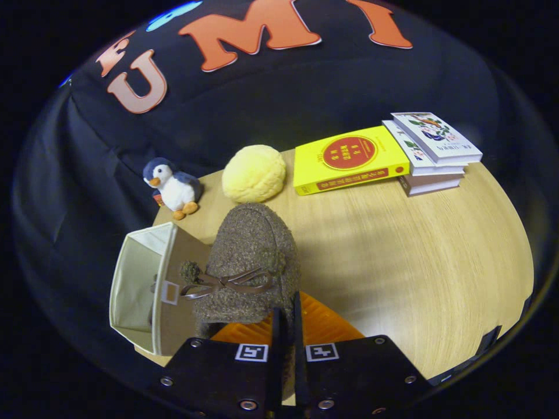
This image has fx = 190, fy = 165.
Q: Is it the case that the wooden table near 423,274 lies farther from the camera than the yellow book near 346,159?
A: No
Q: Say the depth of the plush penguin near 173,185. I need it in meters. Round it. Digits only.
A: 0.51
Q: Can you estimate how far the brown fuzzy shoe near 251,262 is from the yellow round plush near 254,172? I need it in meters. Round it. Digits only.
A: 0.31
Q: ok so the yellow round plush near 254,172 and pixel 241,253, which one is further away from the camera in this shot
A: yellow round plush near 254,172
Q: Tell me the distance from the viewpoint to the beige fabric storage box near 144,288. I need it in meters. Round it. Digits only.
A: 0.32
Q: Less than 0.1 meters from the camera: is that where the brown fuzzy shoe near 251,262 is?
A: No
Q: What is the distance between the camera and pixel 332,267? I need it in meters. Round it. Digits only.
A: 0.32
